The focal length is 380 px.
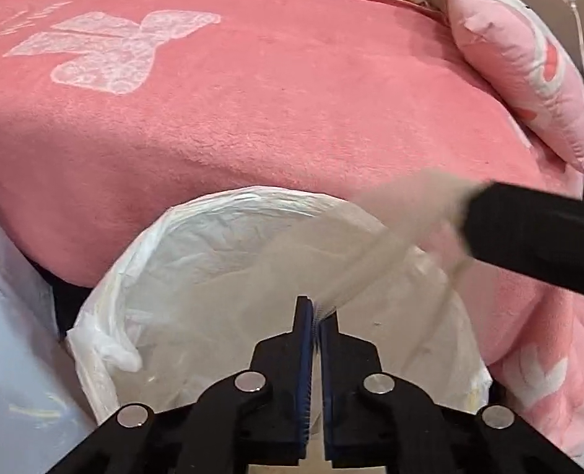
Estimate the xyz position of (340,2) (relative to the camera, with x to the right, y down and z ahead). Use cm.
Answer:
(9.1, -46.3, 64.8)

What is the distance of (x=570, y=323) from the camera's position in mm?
323

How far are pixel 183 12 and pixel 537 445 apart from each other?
1.938ft

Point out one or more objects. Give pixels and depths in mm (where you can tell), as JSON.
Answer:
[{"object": "cloth", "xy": [392, 240]}, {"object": "bin", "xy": [108, 345], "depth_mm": 181}]

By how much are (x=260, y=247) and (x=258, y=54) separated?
0.803ft

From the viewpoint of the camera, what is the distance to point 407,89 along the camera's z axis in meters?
0.425

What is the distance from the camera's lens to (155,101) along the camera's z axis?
304mm

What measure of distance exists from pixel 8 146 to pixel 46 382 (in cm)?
25.5

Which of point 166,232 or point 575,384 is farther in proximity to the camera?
point 575,384

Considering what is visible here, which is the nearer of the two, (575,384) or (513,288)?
(513,288)

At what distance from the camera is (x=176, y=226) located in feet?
0.839

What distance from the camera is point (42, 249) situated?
1.248 feet

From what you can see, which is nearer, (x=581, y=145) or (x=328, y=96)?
(x=328, y=96)

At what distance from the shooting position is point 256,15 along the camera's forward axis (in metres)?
0.501

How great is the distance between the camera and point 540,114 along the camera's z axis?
51.4 cm

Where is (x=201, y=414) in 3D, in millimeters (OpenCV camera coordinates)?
(-20, 38, 74)

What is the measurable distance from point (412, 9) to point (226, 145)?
0.702m

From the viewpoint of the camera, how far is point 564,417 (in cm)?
37.8
